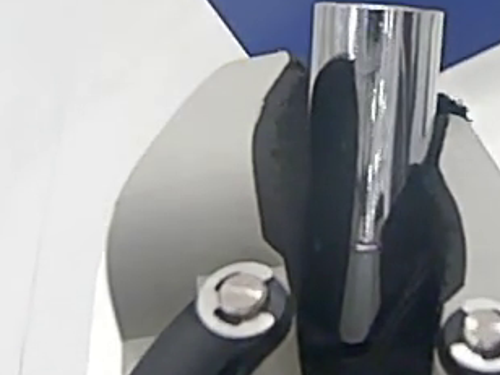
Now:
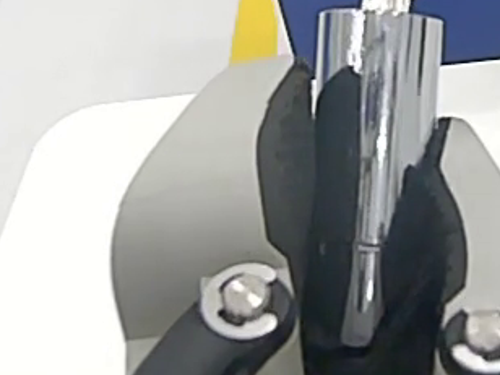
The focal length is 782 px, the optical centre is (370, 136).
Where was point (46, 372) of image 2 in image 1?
out of view
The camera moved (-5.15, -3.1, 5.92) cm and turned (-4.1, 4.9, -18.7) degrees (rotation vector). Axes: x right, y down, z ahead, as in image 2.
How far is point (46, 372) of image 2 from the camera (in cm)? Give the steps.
Same point in image 1: out of view, so can't triangulate
Depth by eye ~ 48.6 cm
